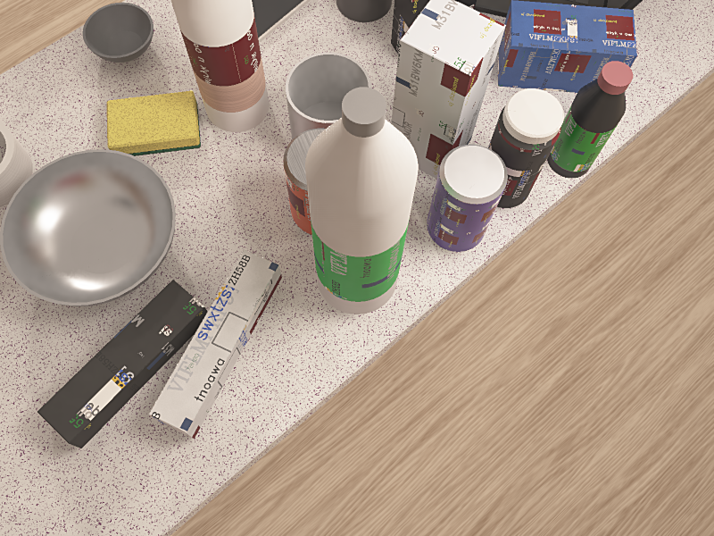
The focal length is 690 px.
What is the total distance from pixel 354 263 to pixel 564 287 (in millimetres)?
1243

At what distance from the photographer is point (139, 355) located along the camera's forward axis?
679 mm

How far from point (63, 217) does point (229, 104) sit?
0.222 m

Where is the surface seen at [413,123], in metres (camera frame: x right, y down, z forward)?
(0.060, -0.153, 0.732)

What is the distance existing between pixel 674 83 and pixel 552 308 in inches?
36.27

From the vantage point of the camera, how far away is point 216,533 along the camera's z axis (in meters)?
1.503

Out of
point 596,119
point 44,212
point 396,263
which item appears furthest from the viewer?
point 44,212

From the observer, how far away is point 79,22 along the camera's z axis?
2027mm

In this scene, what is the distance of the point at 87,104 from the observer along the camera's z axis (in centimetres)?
83.1

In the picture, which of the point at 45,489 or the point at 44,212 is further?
the point at 44,212

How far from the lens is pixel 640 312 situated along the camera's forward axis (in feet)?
5.614

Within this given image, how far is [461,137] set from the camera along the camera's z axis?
75.0 centimetres

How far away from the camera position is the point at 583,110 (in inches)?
27.66

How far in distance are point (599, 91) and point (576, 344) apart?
1098 mm

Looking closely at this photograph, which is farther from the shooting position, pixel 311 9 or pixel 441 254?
pixel 311 9

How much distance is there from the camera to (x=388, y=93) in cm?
84.4

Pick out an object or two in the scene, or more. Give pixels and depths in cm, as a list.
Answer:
- box [217,345]: 68.1 cm

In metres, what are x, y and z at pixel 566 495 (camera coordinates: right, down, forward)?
(0.468, 0.508, 1.544)
